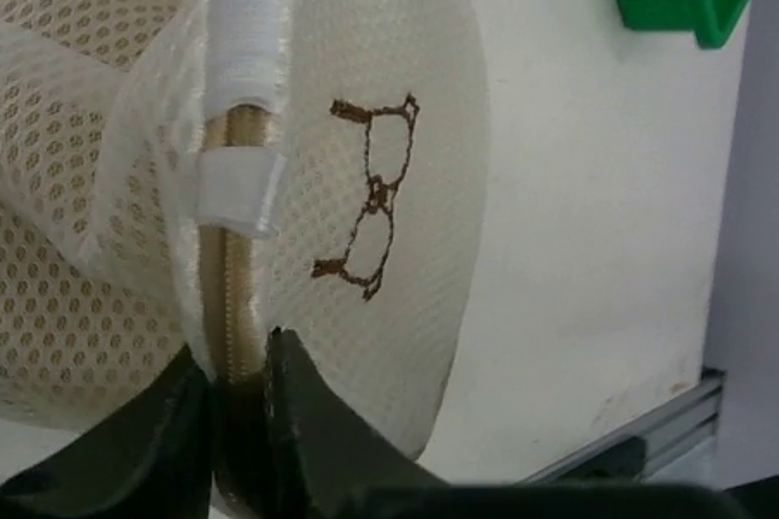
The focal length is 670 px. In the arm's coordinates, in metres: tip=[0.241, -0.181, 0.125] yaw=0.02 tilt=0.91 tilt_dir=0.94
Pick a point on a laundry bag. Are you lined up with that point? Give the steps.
Laundry bag: pixel (80, 140)
Spot straight below the gripper: (59, 254)
Error right in the image: about -0.025 m (as if seen from straight overhead; perspective puts the point's pixel right of the landing spot)
Error up in the image: about 0.043 m
Image right, in the arm's axes = (cos(yaw), sin(yaw)) = (cos(0.02), sin(0.02)) = (1.000, 0.020)
Image up, in the arm's axes = (-sin(yaw), cos(yaw)) = (-0.020, 1.000)
Move = error right * image right + error up * image up = -0.025 * (1.000, 0.020) + 0.043 * (-0.020, 1.000) = (-0.026, 0.042) m
Target = tip + move = (0.241, -0.181) + (-0.026, 0.042) = (0.215, -0.139) m
Length of the move = sqrt((-0.026)^2 + 0.042^2) = 0.049 m
Lined up (within 0.02 m)? 0.049 >= 0.02, so no
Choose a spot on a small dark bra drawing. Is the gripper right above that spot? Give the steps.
Small dark bra drawing: pixel (381, 192)
Spot straight below the gripper: (59, 254)
Error right in the image: about 0.045 m
Error up in the image: about 0.029 m
Image right, in the arm's axes = (cos(yaw), sin(yaw)) = (cos(0.02), sin(0.02)) = (1.000, 0.020)
Image up, in the arm's axes = (-sin(yaw), cos(yaw)) = (-0.020, 1.000)
Move = error right * image right + error up * image up = 0.045 * (1.000, 0.020) + 0.029 * (-0.020, 1.000) = (0.044, 0.030) m
Target = tip + move = (0.241, -0.181) + (0.044, 0.030) = (0.285, -0.151) m
Length of the move = sqrt(0.044^2 + 0.030^2) = 0.053 m
Lined up (within 0.02 m)? 0.053 >= 0.02, so no
